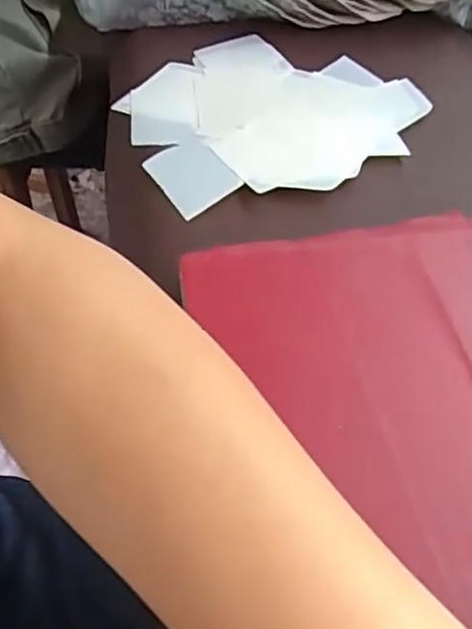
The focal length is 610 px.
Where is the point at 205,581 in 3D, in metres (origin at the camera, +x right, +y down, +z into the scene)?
(-0.007, 0.066, 0.154)

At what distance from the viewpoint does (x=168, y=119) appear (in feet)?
1.473

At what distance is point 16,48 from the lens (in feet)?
2.380

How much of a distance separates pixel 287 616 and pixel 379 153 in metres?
0.346

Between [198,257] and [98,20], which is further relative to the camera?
[98,20]

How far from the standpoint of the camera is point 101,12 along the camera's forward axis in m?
0.535

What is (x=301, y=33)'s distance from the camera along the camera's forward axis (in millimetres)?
542

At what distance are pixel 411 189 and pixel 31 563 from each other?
34.8cm

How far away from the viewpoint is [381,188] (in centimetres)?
42.3

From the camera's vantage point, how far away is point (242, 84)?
49.1cm

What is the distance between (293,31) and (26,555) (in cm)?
46.4

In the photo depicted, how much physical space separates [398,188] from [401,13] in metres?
0.231

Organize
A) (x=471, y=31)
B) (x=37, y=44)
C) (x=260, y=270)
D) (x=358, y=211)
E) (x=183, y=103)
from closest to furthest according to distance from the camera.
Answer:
(x=260, y=270), (x=358, y=211), (x=183, y=103), (x=471, y=31), (x=37, y=44)

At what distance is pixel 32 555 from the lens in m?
0.389

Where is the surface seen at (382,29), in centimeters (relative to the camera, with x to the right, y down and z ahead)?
(13.2, -25.7, 54.4)

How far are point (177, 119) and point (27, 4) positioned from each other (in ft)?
1.461

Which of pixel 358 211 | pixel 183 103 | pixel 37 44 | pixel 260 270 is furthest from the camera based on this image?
pixel 37 44

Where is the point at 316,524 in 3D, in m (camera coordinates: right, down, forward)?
(0.021, 0.054, 0.158)

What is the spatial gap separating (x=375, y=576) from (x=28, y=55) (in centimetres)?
74.5

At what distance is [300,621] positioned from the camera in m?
0.144

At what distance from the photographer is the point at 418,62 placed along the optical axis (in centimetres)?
51.1

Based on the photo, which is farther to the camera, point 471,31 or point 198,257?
point 471,31
